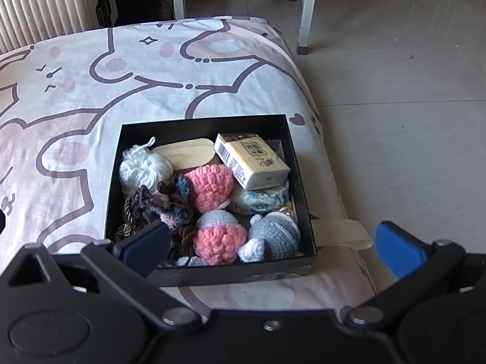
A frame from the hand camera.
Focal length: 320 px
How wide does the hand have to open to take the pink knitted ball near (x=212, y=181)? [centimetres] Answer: 4.4
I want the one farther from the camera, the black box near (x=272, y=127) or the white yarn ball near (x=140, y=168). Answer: black box
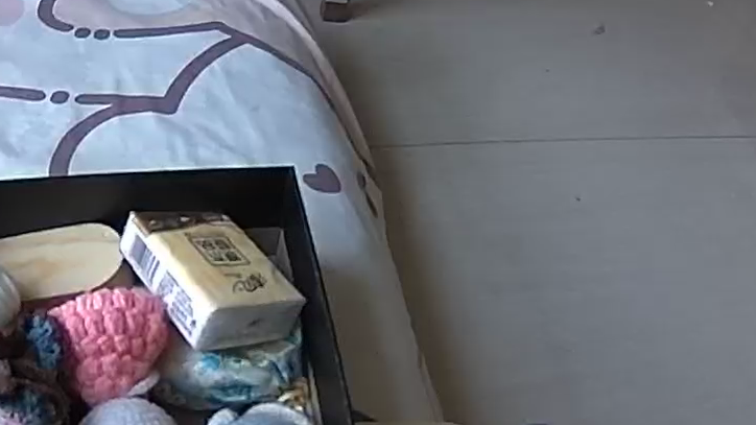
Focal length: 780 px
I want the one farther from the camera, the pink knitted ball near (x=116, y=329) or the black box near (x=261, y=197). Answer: black box
